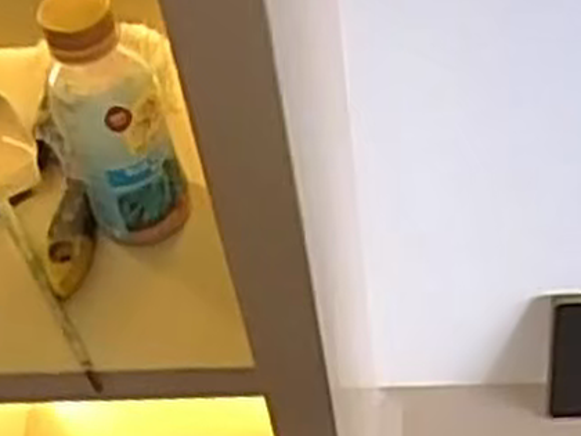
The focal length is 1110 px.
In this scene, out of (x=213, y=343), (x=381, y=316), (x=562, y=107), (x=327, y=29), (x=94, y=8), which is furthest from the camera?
(x=381, y=316)

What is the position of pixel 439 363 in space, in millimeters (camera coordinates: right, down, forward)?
(154, 151, 1141)

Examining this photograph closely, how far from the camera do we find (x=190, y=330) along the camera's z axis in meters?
0.66

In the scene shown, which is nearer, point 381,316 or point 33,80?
point 33,80

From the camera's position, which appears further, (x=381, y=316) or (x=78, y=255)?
(x=381, y=316)

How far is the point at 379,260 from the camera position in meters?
1.02

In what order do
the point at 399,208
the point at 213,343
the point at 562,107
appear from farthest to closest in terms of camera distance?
the point at 399,208
the point at 562,107
the point at 213,343

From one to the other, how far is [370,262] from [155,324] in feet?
1.27

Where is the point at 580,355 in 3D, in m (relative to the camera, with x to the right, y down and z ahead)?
(0.290, 0.137, 1.096)

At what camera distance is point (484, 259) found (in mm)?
1017

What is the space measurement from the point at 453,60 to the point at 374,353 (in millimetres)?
402

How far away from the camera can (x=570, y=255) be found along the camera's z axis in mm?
1010

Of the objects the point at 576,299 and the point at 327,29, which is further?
the point at 576,299

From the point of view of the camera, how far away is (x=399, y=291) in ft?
3.46

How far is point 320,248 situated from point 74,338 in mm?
375

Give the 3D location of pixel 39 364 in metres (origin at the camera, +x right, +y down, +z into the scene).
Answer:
(-0.148, 0.087, 0.657)

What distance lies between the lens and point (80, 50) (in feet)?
1.95

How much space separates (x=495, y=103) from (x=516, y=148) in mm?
64

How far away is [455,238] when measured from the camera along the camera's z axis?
99.8 centimetres

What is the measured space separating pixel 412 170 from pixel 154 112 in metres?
0.35

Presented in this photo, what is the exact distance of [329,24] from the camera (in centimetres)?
77.3

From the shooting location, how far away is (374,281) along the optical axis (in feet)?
3.41

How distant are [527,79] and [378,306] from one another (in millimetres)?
312
